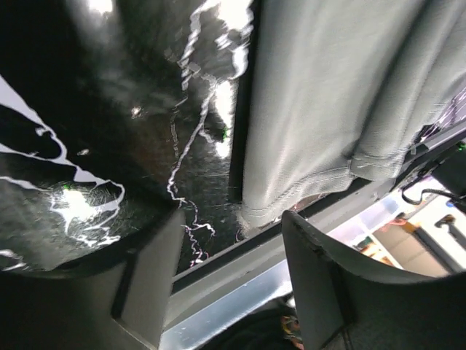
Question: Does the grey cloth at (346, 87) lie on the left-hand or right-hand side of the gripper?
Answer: I'm going with right.

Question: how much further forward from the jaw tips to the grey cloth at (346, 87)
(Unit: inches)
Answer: Close to 2 in.

